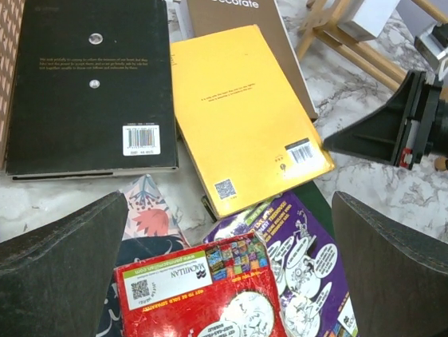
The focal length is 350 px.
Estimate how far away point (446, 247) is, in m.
0.087
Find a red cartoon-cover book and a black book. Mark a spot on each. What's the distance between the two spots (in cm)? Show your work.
Red cartoon-cover book: at (198, 293), depth ≈ 27.8 cm
Black book: at (92, 121), depth ≈ 33.4 cm
Gap across the image ≈ 18.1 cm
Depth gap = 33.4 - 27.8 = 5.6 cm
Total distance = sqrt(gap across the image^2 + depth gap^2) = sqrt(18.1^2 + 5.6^2) = 18.9 cm
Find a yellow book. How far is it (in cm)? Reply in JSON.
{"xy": [247, 128], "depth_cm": 38.6}
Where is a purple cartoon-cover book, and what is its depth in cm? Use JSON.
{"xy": [305, 259], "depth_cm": 38.2}
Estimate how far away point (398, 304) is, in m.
0.086
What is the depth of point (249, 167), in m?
0.371
